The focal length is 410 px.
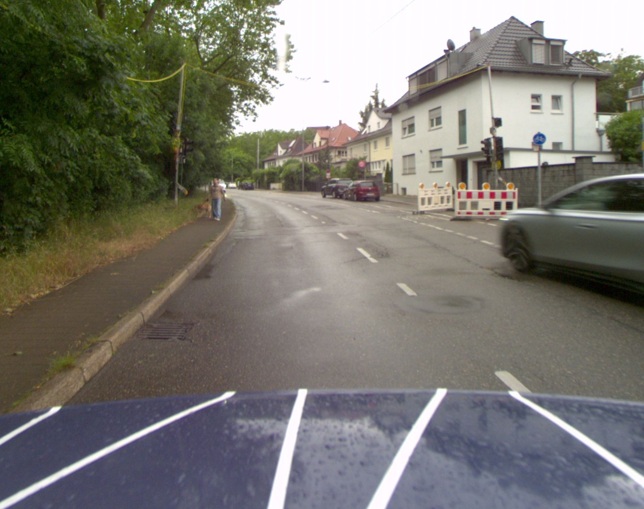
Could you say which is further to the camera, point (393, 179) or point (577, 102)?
point (393, 179)

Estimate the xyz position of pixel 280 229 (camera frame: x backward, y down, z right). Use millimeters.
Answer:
(-13773, -860, -1416)

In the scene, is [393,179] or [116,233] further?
[393,179]

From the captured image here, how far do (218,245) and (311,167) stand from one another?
4544 cm

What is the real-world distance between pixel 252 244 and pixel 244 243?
325 mm

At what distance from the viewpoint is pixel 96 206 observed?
10.5 meters

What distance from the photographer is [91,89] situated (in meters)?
5.49

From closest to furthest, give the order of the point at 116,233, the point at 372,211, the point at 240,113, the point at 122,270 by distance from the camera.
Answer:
the point at 122,270
the point at 116,233
the point at 372,211
the point at 240,113

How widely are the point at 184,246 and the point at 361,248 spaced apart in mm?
4214

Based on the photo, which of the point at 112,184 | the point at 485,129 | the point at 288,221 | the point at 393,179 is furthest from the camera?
the point at 393,179

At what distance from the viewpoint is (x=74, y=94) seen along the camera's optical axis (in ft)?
18.4

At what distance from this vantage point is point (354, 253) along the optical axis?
933 centimetres

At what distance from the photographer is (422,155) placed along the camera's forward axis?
30.4 metres

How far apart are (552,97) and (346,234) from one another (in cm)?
1963

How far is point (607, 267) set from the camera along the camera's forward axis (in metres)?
5.16

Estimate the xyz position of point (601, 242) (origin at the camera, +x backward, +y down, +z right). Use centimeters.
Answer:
(-513, -18, 332)

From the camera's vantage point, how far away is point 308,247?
401 inches

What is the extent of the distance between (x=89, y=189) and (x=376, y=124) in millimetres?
49177

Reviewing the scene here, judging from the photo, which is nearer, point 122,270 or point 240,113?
point 122,270

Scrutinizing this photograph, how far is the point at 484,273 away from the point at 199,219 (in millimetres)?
12423

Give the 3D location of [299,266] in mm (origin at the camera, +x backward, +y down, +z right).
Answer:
(-8190, 193, -472)

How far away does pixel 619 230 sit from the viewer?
196 inches

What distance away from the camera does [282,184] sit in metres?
71.2
